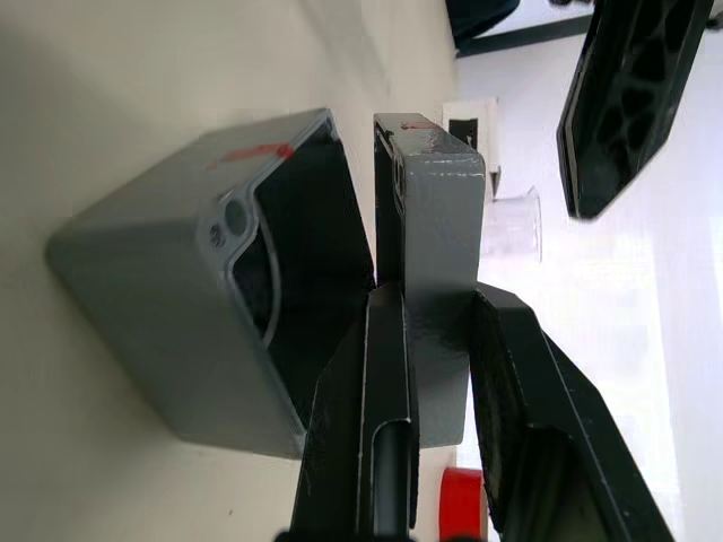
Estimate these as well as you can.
Query: Tell me the distance from the viewpoint to the surface at <142, 438>. A rough figure will do.
Result: Approx. 108 millimetres
Query: Tell me the distance from the viewpoint to the surface at <392, 349>. A rough figure will do.
Result: Approx. 70 millimetres
Query: Tell me the distance from the viewpoint to the surface at <173, 442>. A rough figure will do.
Result: Approx. 117 millimetres
Query: Tell me the distance from the viewpoint to the box at <181, 294>. A rough figure will do.
Result: Approx. 82 millimetres
